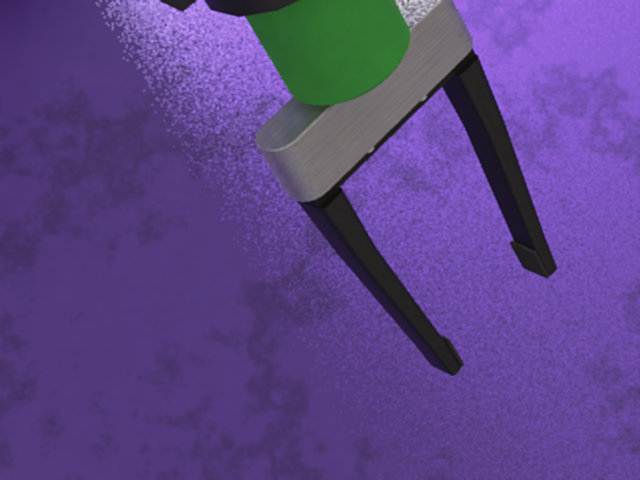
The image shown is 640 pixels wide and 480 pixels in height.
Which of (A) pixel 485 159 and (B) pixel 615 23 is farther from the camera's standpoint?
(B) pixel 615 23

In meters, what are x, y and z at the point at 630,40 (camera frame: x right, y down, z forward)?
(0.197, -0.127, 1.527)

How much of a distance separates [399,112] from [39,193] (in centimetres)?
51.3

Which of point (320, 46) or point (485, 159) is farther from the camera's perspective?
point (485, 159)

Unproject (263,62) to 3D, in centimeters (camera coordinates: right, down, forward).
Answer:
(-3.6, -11.2, 152.2)

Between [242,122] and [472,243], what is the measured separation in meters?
0.163

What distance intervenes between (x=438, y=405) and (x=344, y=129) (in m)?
0.478

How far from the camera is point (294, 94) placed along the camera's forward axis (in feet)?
3.328

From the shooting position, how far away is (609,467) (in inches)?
57.37

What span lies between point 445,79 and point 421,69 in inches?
0.77

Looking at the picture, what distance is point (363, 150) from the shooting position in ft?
3.366

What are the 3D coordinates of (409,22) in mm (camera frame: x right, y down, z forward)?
(38, -93, 1027)

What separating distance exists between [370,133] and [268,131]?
45 millimetres

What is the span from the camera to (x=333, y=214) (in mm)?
1027

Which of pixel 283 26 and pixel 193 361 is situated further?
pixel 193 361

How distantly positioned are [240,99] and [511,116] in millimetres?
171

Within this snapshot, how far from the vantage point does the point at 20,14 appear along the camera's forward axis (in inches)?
60.21

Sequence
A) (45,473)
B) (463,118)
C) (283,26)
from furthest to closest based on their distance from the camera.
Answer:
1. (45,473)
2. (463,118)
3. (283,26)

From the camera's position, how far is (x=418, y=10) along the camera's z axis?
1030mm

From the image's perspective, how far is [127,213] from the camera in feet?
4.909

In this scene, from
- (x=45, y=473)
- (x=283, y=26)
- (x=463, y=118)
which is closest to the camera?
(x=283, y=26)

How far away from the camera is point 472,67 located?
1052 mm

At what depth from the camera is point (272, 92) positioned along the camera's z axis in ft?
4.976
